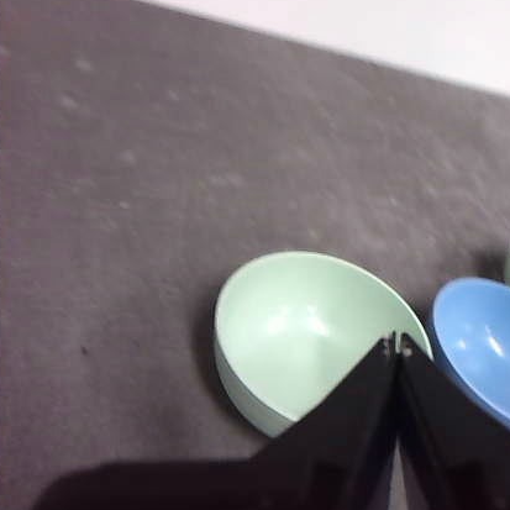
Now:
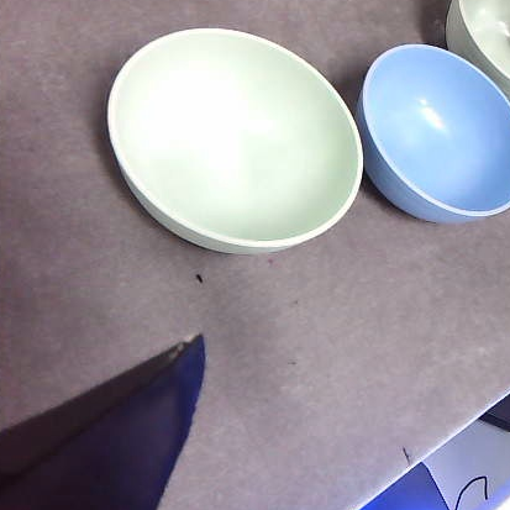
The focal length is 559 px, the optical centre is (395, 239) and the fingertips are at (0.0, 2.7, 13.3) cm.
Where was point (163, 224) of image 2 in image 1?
[243, 413]
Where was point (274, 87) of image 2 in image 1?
[355, 304]
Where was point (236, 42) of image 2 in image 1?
[327, 264]
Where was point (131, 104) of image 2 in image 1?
[235, 305]
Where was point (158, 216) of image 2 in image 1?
[242, 402]
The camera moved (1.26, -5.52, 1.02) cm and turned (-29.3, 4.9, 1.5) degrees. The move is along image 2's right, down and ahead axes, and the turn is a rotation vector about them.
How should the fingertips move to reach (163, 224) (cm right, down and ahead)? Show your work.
Same point in image 1: (243, 413)
Lens distortion: small
Corrected for the turn = (243, 413) rotated by (29.3, -4.9, -1.5) degrees = (195, 125)
Shift in y = 125 − 224 = -99 px
Pixels from centre = 125 − 239 = -114 px
Depth = (focal length × move down − pixels from centre × move ahead) / shift = (559 × (-5.52) − (-114) × 1.02) / (-99) = (-3085.68 − (-116.28)) / (-99) = -2969.4 / (-99) = 30.0 cm
Right of the camera = (x − centre x) × depth / focal length = (163 − 395) × 30.0 / 559 = -12.5 cm
Down from the camera = (y − centre y) × depth / focal length = (224 − 239) × 30.0 / 559 = -0.8 cm
From the fingertips = (right, down, depth) − fingertips = (-12.5, -0.8, 30.0) − (0.0, 2.7, 13.3) = (-12.5, -3.5, 16.7) cm
Would closing now pinch that exact spot? no
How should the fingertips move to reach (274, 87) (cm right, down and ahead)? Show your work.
Same point in image 1: (355, 304)
Lens distortion: small
Corrected for the turn = (355, 304) rotated by (29.3, -4.9, -1.5) degrees = (298, 6)
Shift in y = 6 − 87 = -81 px
Pixels from centre = 6 − 239 = -233 px
Depth = (focal length × move down − pixels from centre × move ahead) / shift = (559 × (-5.52) − (-233) × 1.02) / (-81) = (-3085.68 − (-237.66)) / (-81) = -2848.02 / (-81) = 35.2 cm
Right of the camera = (x − centre x) × depth / focal length = (274 − 395) × 35.2 / 559 = -7.6 cm
Down from the camera = (y − centre y) × depth / focal length = (87 − 239) × 35.2 / 559 = -9.6 cm
From the fingertips = (right, down, depth) − fingertips = (-7.6, -9.6, 35.2) − (0.0, 2.7, 13.3) = (-7.6, -12.3, 21.9) cm
Would closing now pinch that exact spot? no
